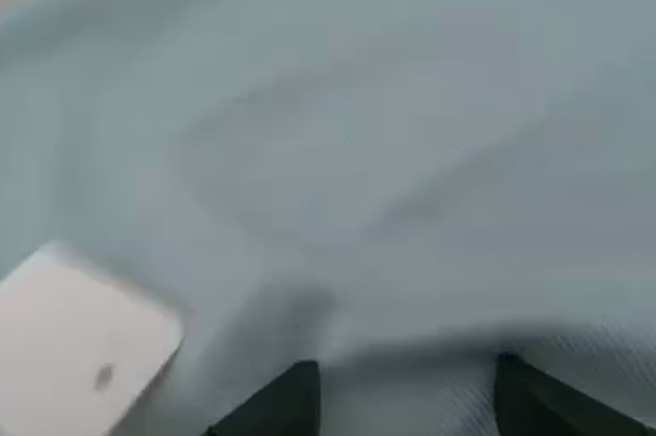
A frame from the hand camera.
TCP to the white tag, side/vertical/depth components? 7.3cm to the left; 0.6cm up; 0.4cm forward.
